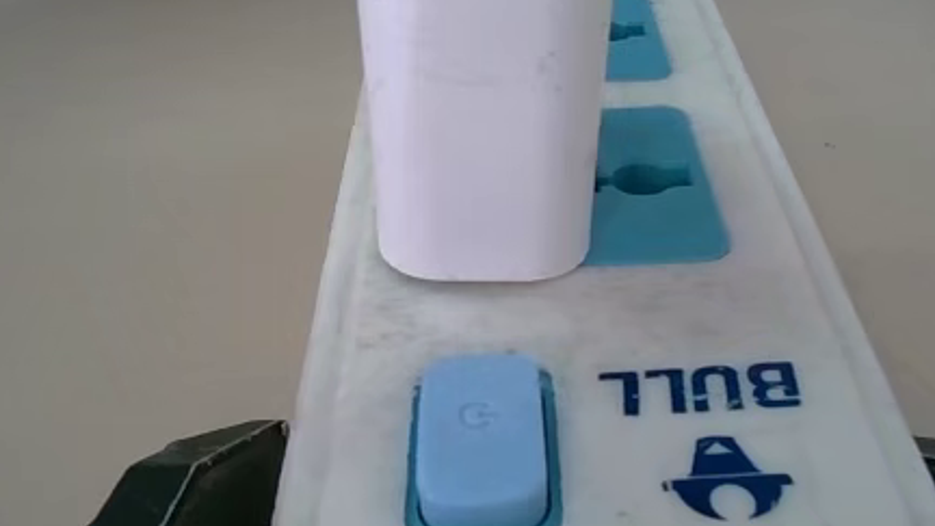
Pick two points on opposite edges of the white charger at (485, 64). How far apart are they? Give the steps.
Actual span ≈ 2.2 cm
Opposite edges: (362, 64), (602, 64)
Apparent span = 602 - 362 = 240 px
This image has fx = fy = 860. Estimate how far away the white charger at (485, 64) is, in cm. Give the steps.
Distance from the camera = focal length * actual span / apparent span = 860 * 2.2 / 240 = 7.9 cm
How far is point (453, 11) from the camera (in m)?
0.072
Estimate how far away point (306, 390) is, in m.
0.084
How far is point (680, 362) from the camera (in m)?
0.082
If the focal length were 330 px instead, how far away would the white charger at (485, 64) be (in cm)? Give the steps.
Distance from the camera = focal length * actual span / apparent span = 330 * 2.2 / 240 = 3.0 cm
